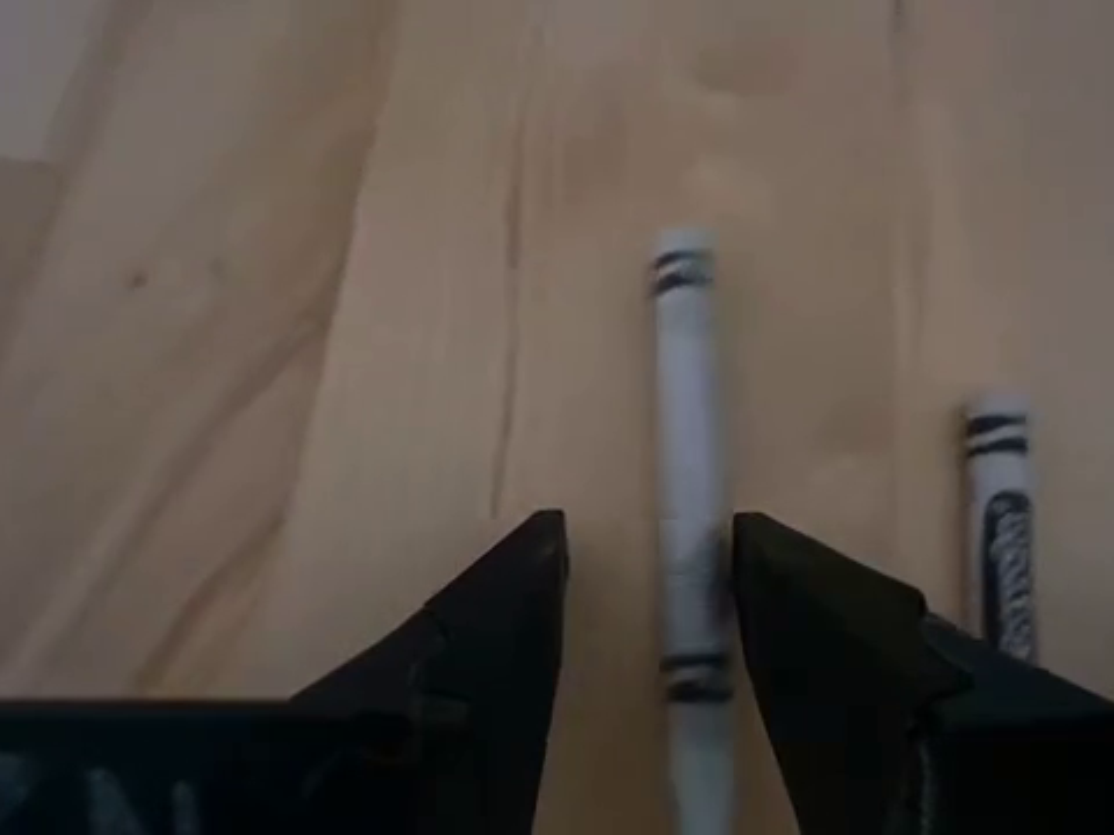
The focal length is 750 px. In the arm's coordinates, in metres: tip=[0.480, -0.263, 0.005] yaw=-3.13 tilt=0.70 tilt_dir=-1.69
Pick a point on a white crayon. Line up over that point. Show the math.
White crayon: at (688, 462)
Where the gripper would land: (659, 554)
Offset right in the image ≈ 0.002 m
Offset up in the image ≈ 0.010 m
Image right, in the arm's axes = (cos(yaw), sin(yaw)) = (cos(-3.13), sin(-3.13)) = (-1.000, -0.012)
Image up, in the arm's axes = (-sin(yaw), cos(yaw)) = (0.012, -1.000)
Move = offset right × image right + offset up × image up = 0.002 × (-1.000, -0.012) + 0.010 × (0.012, -1.000) = (-0.002, -0.010) m
New position = tip + move = (0.480, -0.263) + (-0.002, -0.010) = (0.478, -0.273) m
Length of the move = √((-0.002)² + (-0.010)²) = 0.010 m
Lined up before moving (within 0.02 m)? 0.010 < 0.02, so yes
